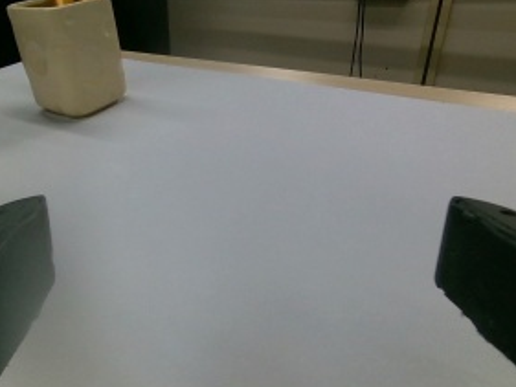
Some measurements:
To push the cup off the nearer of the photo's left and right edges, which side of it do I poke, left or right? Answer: right
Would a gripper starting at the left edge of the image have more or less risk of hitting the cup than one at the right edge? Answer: more
